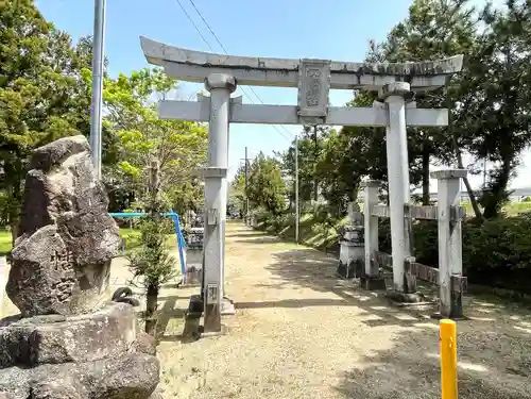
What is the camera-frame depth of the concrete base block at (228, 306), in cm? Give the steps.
Opposite edges: (225, 296), (225, 315)
True span across the line of sight ~ 31.4 cm
Apparent span = 315 - 296 = 19 px
Focal length ~ 360 px
Distance = focal length * true span / apparent span = 360 * 31.4 / 19 = 594.9 cm
